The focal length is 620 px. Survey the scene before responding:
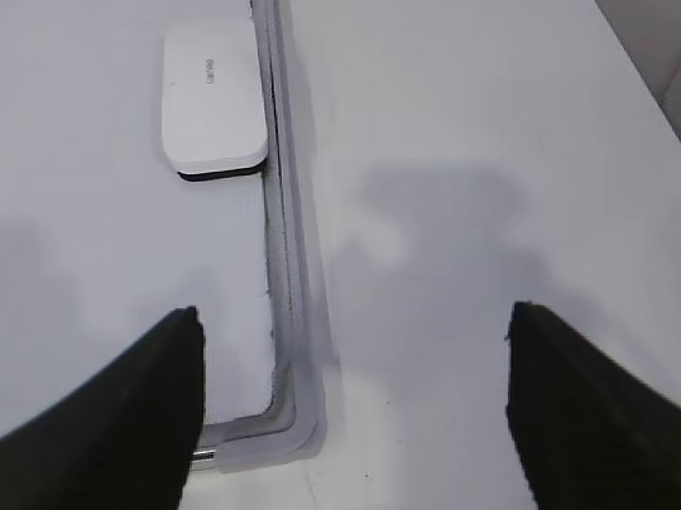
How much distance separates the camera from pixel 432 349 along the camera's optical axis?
334mm

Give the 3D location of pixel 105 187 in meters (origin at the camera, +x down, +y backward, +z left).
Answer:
(-0.042, -0.384, 0.144)

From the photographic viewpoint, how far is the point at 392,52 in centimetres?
46.1

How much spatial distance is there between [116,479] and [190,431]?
0.101ft

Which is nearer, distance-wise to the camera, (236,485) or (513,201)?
(236,485)

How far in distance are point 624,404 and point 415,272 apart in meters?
0.275

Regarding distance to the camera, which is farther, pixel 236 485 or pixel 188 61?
pixel 188 61

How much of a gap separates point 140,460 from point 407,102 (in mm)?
375

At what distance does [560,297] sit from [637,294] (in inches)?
1.72

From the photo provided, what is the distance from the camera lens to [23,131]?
1.344ft

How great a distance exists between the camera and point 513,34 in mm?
471

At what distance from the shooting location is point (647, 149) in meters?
0.407

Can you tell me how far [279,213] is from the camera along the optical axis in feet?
1.221

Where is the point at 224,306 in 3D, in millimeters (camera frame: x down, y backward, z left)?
(27, -337, 62)

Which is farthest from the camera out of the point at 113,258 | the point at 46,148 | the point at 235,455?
the point at 46,148

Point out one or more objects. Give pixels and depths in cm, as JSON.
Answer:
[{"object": "eraser", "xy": [211, 94], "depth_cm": 38.2}]

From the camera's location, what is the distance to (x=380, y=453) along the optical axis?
0.305 metres

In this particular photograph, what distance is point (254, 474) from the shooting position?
30.1 cm
